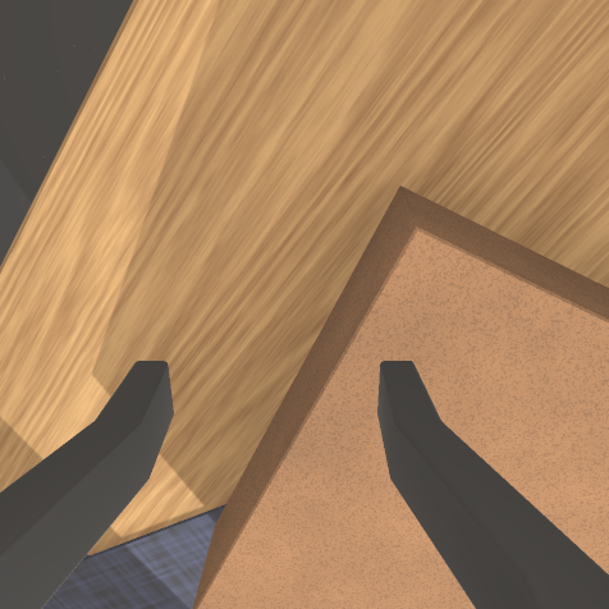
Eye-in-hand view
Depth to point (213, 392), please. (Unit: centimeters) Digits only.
26.3
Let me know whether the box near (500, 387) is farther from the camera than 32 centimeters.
no
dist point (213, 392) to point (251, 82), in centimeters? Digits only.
13.6
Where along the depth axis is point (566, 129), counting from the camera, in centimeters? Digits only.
20.6
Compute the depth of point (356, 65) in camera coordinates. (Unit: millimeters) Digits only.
202
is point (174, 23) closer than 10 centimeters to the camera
no
